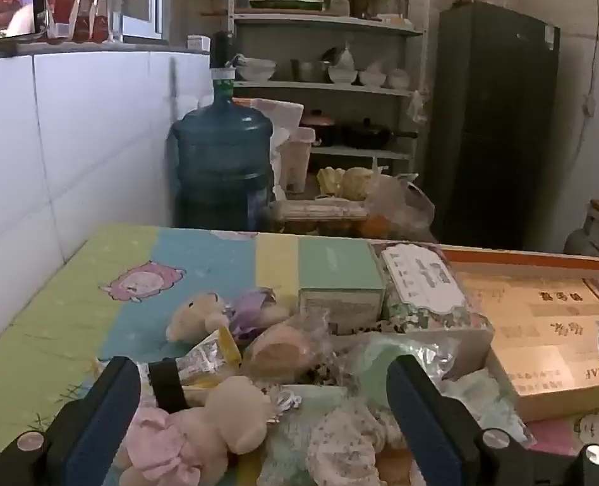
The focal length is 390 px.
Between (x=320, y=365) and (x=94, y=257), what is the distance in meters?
0.322

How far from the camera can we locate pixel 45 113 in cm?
37.6

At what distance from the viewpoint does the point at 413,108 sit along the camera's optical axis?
1.847 meters

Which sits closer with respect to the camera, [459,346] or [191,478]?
[191,478]

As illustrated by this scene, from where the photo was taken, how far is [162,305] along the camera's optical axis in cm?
35.9

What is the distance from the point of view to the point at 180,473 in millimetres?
178

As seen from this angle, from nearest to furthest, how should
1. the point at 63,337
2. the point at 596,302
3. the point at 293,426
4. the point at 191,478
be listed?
the point at 191,478
the point at 293,426
the point at 63,337
the point at 596,302

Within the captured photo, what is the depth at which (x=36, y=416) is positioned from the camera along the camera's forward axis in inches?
8.56

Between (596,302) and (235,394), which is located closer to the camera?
(235,394)

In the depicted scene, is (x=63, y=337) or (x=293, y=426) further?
(x=63, y=337)

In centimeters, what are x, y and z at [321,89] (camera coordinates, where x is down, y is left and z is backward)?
(-85.6, -13.6, -205.8)

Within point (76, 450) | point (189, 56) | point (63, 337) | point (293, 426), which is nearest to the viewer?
point (76, 450)

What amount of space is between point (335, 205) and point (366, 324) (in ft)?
2.728

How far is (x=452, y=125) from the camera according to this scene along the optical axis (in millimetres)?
1880

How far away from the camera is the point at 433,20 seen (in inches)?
76.31

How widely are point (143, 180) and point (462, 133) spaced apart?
158.9cm

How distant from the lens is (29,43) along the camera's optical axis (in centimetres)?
31.6

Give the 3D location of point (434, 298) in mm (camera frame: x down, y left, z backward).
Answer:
(43, -106, -289)

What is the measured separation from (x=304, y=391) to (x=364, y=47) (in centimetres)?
216.7

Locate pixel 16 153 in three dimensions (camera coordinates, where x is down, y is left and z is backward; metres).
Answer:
(-0.100, 0.301, -0.329)

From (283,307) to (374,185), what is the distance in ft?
3.266

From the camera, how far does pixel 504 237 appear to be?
2038mm

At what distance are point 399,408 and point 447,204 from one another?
202.1cm
